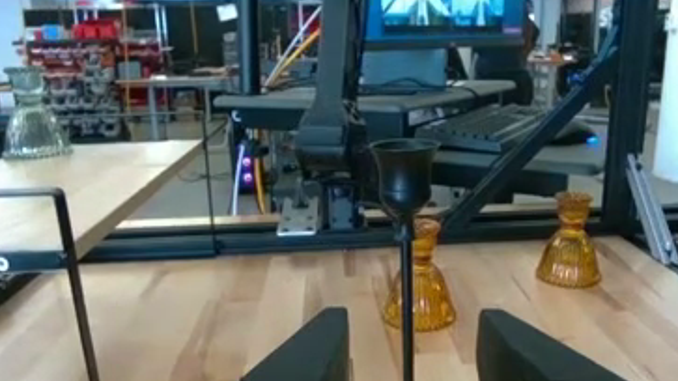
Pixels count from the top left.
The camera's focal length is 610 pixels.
Between the point at (621, 350) and the point at (656, 279), how far is it? Report lengths in inches.
Answer: 6.8
Of the point at (656, 279) and the point at (613, 241), which sits deeper in the scene?
Answer: point at (613, 241)
How far away from the viewer does the point at (27, 131) sit? Report lengths in inches.
Answer: 29.6
Can you tell how far the point at (372, 346) is from the camera? Report lengths in inches.
Answer: 20.5
Which of these is closer to the viewer: the point at (621, 350) or the point at (550, 178)?
Answer: point at (621, 350)
How far apart are the point at (613, 241) and the point at (139, 53) in real space, point to point? Report lengths in inches.
Answer: 142.7
Say the depth of the point at (139, 53). Report lengths in inches.
Answer: 152.0
